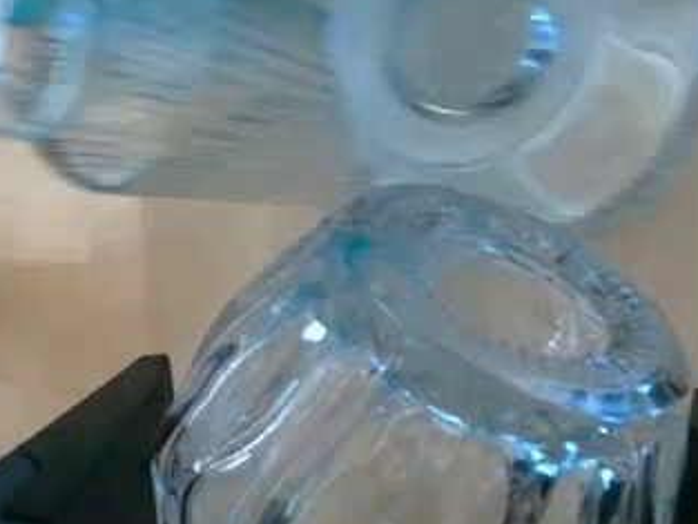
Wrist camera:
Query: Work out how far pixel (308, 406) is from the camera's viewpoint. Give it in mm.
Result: 80 millimeters
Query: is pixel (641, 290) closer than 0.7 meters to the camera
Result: Yes
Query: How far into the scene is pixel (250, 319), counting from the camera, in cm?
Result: 9.2 centimeters
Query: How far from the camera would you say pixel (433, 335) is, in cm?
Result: 8.5 centimeters
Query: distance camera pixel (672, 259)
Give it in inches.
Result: 12.9 inches
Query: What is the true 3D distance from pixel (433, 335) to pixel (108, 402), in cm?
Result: 4.0 centimeters
